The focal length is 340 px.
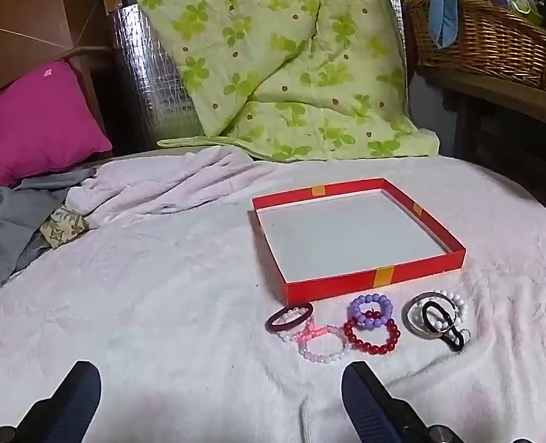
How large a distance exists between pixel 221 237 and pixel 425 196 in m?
0.417

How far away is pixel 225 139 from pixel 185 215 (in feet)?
1.097

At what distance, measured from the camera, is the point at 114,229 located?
66.0 centimetres

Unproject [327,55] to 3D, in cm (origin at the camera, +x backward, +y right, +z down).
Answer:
(-103.9, 20.0, -56.2)

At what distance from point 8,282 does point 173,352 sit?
18.10 inches

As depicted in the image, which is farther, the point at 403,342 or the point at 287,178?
the point at 287,178

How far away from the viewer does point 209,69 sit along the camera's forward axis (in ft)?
3.371

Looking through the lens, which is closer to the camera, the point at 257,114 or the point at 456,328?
the point at 456,328

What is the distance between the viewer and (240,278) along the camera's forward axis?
1.507ft

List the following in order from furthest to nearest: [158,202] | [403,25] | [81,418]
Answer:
[403,25], [158,202], [81,418]

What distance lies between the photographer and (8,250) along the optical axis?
0.571 meters

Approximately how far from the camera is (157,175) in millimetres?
754

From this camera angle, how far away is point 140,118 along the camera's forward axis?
1.163 metres

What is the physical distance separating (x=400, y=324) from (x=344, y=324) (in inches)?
2.62

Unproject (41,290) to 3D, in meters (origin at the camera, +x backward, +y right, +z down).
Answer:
(-0.486, -0.404, 0.111)

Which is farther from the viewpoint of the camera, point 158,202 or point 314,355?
point 158,202

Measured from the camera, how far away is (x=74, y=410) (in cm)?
7.5

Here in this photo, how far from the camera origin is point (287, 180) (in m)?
0.781

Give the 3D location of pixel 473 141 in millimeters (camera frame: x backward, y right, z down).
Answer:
(-1186, 824, -351)

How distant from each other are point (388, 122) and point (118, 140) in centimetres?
91.8

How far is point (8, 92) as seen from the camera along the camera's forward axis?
0.745 meters

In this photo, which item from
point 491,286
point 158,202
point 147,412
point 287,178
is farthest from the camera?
point 287,178

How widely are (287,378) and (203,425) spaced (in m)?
0.095
